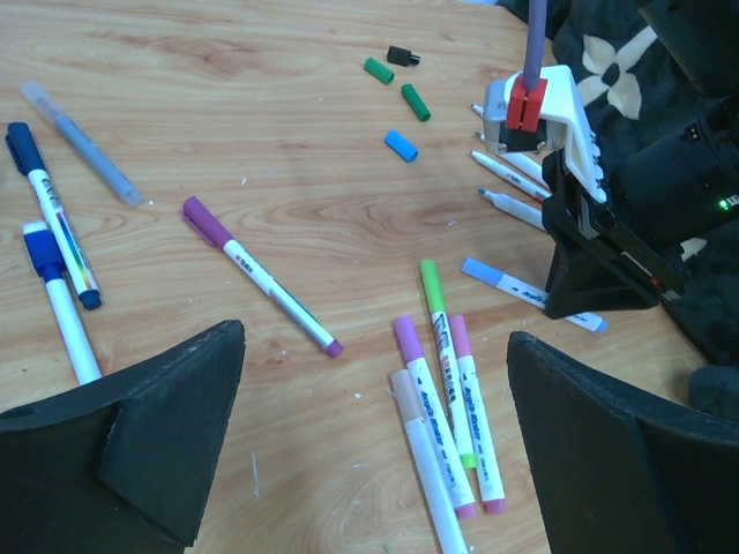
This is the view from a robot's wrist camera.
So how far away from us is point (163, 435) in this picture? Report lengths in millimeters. 95
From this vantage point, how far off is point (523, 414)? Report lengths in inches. 5
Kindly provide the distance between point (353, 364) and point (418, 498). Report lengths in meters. 0.08
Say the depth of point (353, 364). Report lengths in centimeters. 28
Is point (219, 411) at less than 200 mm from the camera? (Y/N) Y
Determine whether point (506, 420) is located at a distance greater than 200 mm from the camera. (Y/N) Y
